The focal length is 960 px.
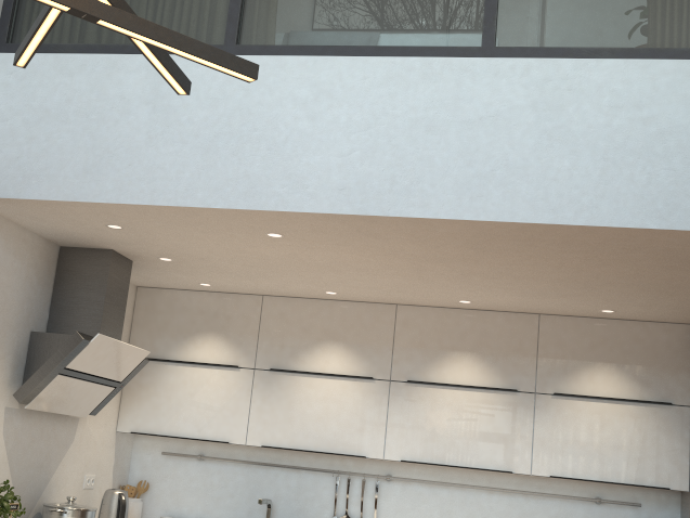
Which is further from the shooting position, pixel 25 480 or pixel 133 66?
pixel 25 480

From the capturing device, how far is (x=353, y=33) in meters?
4.19

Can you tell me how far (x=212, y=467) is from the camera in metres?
6.25

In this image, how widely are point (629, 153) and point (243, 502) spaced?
11.7ft

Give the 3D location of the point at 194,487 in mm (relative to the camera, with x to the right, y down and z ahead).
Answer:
(-982, 1486, 6243)

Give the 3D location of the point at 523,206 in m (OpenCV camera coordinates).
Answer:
(0.71, -0.21, 3.84)

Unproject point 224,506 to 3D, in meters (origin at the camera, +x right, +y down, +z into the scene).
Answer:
(-0.78, 1.60, 6.18)

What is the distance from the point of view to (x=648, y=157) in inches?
149

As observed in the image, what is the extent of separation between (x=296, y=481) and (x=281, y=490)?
0.11 m

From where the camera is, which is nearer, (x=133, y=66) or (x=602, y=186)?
(x=602, y=186)

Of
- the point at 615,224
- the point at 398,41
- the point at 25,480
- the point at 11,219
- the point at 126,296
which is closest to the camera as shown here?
the point at 615,224

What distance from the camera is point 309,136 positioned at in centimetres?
406

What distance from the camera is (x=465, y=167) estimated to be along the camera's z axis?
3.91 meters

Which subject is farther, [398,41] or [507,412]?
[507,412]

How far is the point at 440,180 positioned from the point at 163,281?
8.59 ft

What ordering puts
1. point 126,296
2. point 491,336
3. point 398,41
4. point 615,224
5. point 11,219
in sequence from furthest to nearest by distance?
point 491,336 > point 126,296 > point 11,219 > point 398,41 > point 615,224

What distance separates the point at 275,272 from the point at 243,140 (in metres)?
1.37

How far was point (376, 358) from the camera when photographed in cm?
591

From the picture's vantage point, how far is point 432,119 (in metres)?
3.98

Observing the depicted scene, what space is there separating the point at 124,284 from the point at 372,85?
80.5 inches

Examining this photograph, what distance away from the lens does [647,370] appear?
5623 millimetres

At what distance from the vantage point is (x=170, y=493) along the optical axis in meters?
6.26

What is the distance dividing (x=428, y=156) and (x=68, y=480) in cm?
299
